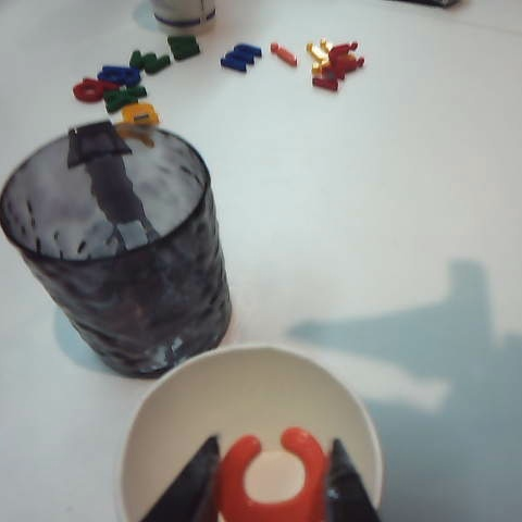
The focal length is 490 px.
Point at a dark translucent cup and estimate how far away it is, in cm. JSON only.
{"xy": [108, 211], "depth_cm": 24.4}
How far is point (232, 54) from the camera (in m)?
0.420
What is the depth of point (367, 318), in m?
0.270
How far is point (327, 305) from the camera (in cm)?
27.4
